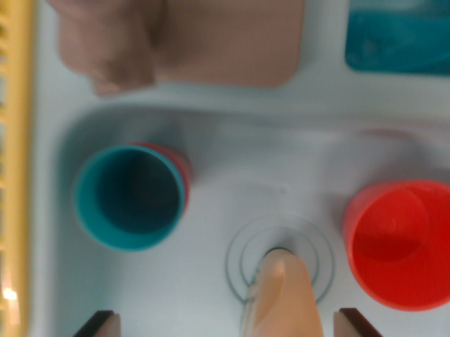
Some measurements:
Pushing the yellow rack at (16,12) to the drain moves it, in depth from the camera, farther
Left/right direction to push the cup to the yellow rack at (16,12): left.
For the yellow rack at (16,12) to get to the drain, it must be dragged across the image to the right.
Vertical direction in the photo, the yellow rack at (16,12) to the cup: down.
Sliding the yellow rack at (16,12) over to the drain would move it in the image in this vertical direction: down.
